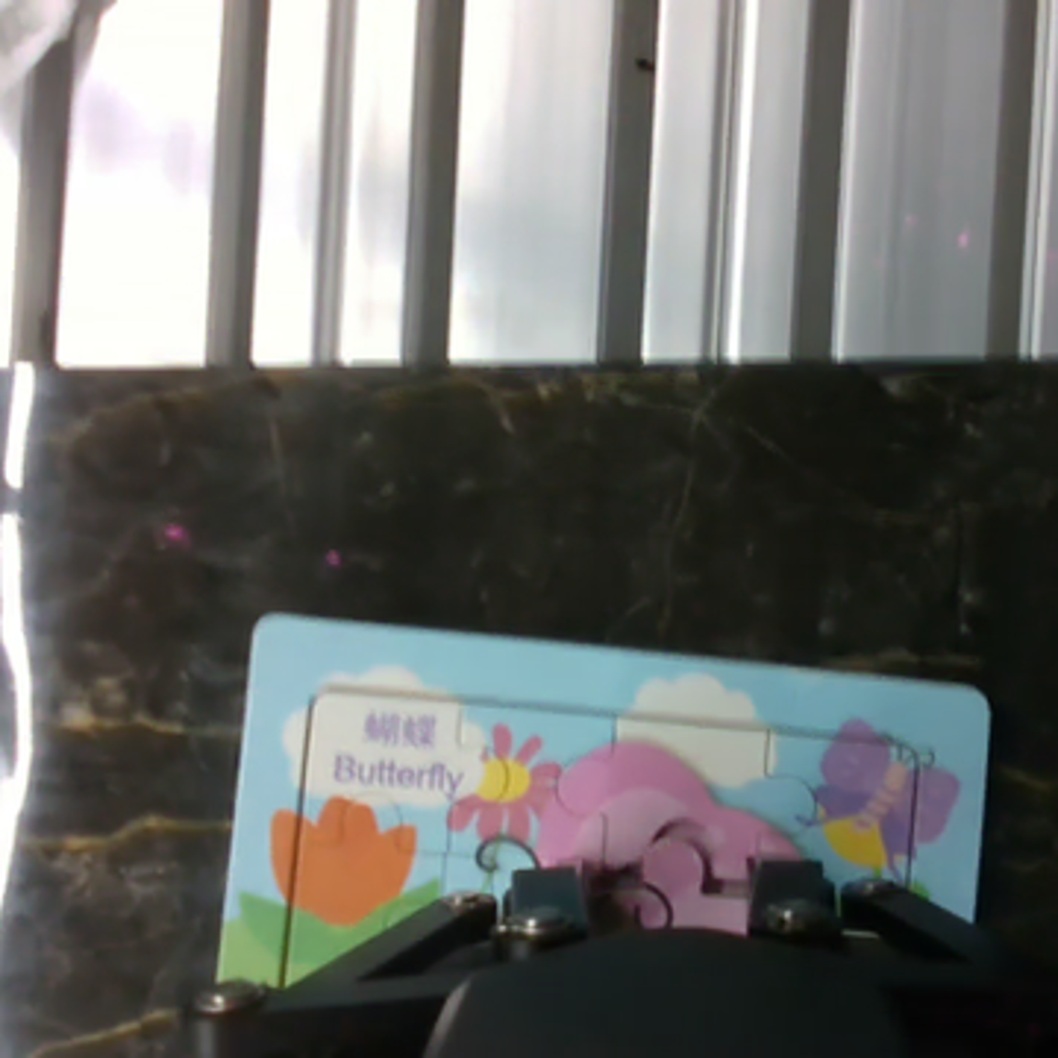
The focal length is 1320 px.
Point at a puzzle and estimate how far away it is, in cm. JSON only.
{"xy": [462, 759], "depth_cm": 26.4}
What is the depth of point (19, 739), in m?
0.269
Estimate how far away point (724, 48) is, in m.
0.274
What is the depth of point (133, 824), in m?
0.269
